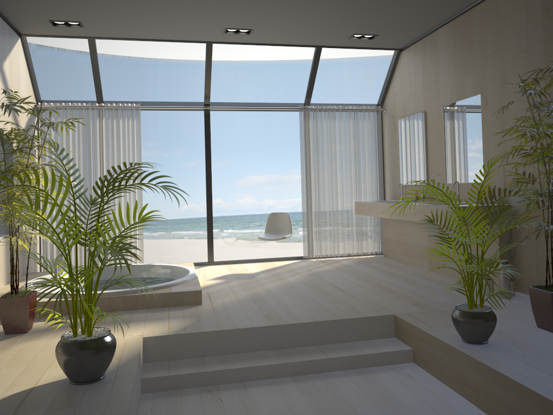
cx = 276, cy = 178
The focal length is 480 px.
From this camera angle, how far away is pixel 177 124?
16.3 m

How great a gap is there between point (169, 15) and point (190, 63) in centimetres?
1206

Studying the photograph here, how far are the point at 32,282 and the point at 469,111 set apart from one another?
15.1 feet

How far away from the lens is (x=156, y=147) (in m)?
16.1

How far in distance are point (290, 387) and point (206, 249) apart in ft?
45.1

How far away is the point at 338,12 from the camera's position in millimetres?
4866

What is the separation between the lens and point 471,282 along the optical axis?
115 inches

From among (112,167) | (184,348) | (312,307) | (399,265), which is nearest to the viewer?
(112,167)

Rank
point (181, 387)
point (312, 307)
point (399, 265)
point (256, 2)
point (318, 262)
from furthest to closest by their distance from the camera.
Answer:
1. point (318, 262)
2. point (399, 265)
3. point (256, 2)
4. point (312, 307)
5. point (181, 387)

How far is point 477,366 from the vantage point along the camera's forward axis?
8.62 feet

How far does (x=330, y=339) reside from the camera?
349 cm

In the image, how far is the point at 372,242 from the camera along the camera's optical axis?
6.69m

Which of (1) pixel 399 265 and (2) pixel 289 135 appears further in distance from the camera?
(2) pixel 289 135

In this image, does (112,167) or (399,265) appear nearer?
(112,167)

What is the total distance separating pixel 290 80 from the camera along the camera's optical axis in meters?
16.9

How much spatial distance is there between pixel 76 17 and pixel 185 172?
11705mm

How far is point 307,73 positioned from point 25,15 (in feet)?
42.1

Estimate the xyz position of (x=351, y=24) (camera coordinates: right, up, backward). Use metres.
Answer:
(0.82, 1.69, -5.23)

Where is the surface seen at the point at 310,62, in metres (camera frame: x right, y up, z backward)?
(1.21, 4.10, -16.86)

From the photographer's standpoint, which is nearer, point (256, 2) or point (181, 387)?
point (181, 387)

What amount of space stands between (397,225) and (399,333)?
2778 millimetres

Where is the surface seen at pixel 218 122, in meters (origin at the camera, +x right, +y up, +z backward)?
(-2.00, 1.96, -16.64)

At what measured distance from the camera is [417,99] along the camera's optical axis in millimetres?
5876
